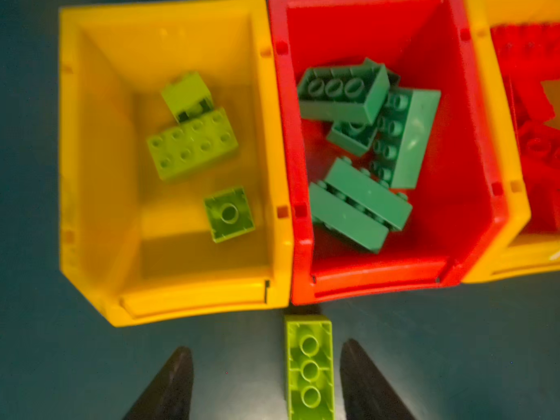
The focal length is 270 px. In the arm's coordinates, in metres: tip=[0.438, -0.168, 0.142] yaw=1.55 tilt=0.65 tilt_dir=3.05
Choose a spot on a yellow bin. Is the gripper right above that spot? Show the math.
Yellow bin: at (143, 261)
Where the gripper would land: (257, 291)
Error right in the picture ~ -0.087 m
Error up in the picture ~ 0.015 m
Picture right, in the arm's axes = (cos(yaw), sin(yaw)) = (cos(1.55), sin(1.55)) = (0.021, 1.000)
Picture up, in the arm's axes = (-sin(yaw), cos(yaw)) = (-1.000, 0.021)
Move = error right * picture right + error up * picture up = -0.087 * (0.021, 1.000) + 0.015 * (-1.000, 0.021) = (-0.017, -0.087) m
New position = tip + move = (0.438, -0.168) + (-0.017, -0.087) = (0.421, -0.255) m
Distance to move = sqrt((-0.017)**2 + (-0.087)**2) = 0.089 m
Lined up (within 0.02 m)? 0.089 >= 0.02, so no
